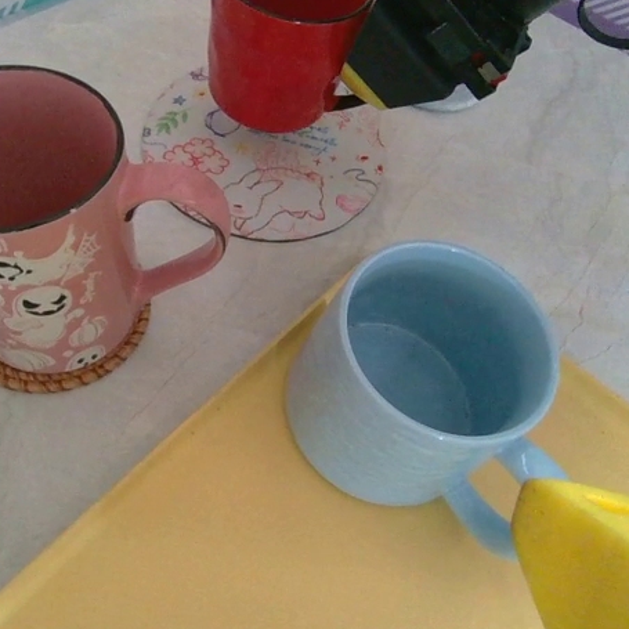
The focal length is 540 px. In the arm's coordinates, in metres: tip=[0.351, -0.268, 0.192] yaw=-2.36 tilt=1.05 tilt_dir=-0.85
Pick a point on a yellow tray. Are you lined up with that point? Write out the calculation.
Yellow tray: at (221, 539)
Going straight down, the gripper lands at: (201, 609)
Error right in the picture ≈ 0.009 m
Error up in the picture ≈ 0.028 m
Picture right, in the arm's axes = (cos(yaw), sin(yaw)) = (cos(-2.36), sin(-2.36)) = (-0.710, -0.704)
Picture up, in the arm's axes = (-sin(yaw), cos(yaw)) = (0.704, -0.710)
Move = error right * picture right + error up * picture up = 0.009 * (-0.710, -0.704) + 0.028 * (0.704, -0.710) = (0.013, -0.026) m
New position = tip + move = (0.351, -0.268) + (0.013, -0.026) = (0.364, -0.294) m
Length of the move = sqrt(0.013^2 + (-0.026)^2) = 0.029 m
Lined up (within 0.02 m)? 0.029 >= 0.02, so no
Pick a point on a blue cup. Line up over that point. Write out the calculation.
Blue cup: at (425, 375)
Going straight down, the gripper lands at: (201, 609)
Error right in the picture ≈ 0.117 m
Error up in the picture ≈ 0.109 m
Picture right, in the arm's axes = (cos(yaw), sin(yaw)) = (cos(-2.36), sin(-2.36)) = (-0.710, -0.704)
Picture up, in the arm's axes = (-sin(yaw), cos(yaw)) = (0.704, -0.710)
Move = error right * picture right + error up * picture up = 0.117 * (-0.710, -0.704) + 0.109 * (0.704, -0.710) = (-0.006, -0.160) m
New position = tip + move = (0.351, -0.268) + (-0.006, -0.160) = (0.345, -0.428) m
Length of the move = sqrt((-0.006)^2 + (-0.160)^2) = 0.160 m
Already lined up (within 0.02 m)? 0.160 >= 0.02, so no
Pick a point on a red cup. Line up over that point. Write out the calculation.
Red cup: at (282, 28)
Going straight down, the gripper lands at: (201, 609)
Error right in the picture ≈ 0.029 m
Error up in the picture ≈ 0.242 m
Picture right, in the arm's axes = (cos(yaw), sin(yaw)) = (cos(-2.36), sin(-2.36)) = (-0.710, -0.704)
Picture up, in the arm's axes = (-sin(yaw), cos(yaw)) = (0.704, -0.710)
Move = error right * picture right + error up * picture up = 0.029 * (-0.710, -0.704) + 0.242 * (0.704, -0.710) = (0.150, -0.192) m
New position = tip + move = (0.351, -0.268) + (0.150, -0.192) = (0.501, -0.460) m
Length of the move = sqrt(0.150^2 + (-0.192)^2) = 0.244 m
Already lined up (within 0.02 m)? 0.244 >= 0.02, so no
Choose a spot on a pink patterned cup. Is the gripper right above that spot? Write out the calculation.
Pink patterned cup: at (3, 170)
Going straight down, the gripper lands at: (201, 609)
Error right in the picture ≈ -0.097 m
Error up in the picture ≈ 0.164 m
Picture right, in the arm's axes = (cos(yaw), sin(yaw)) = (cos(-2.36), sin(-2.36)) = (-0.710, -0.704)
Picture up, in the arm's axes = (-sin(yaw), cos(yaw)) = (0.704, -0.710)
Move = error right * picture right + error up * picture up = -0.097 * (-0.710, -0.704) + 0.164 * (0.704, -0.710) = (0.184, -0.048) m
New position = tip + move = (0.351, -0.268) + (0.184, -0.048) = (0.535, -0.316) m
Length of the move = sqrt(0.184^2 + (-0.048)^2) = 0.190 m
Lined up (within 0.02 m)? 0.190 >= 0.02, so no
